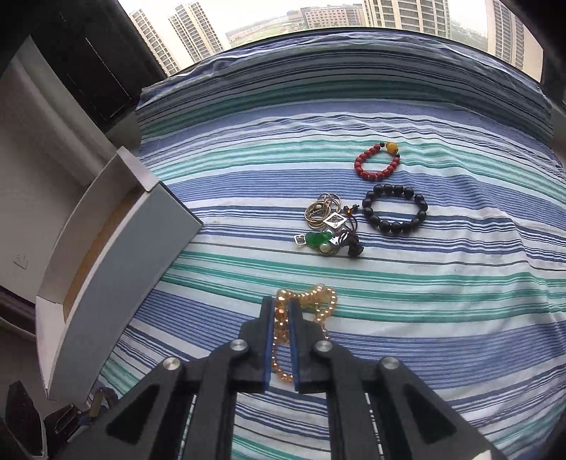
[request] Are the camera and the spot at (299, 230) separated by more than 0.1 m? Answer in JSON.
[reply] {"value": true}
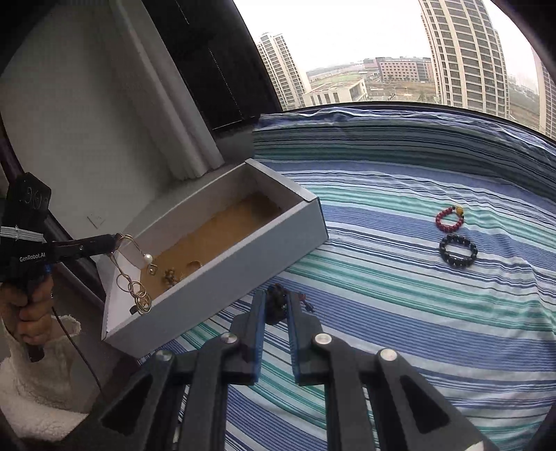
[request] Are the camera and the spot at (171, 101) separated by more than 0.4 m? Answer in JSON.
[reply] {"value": true}
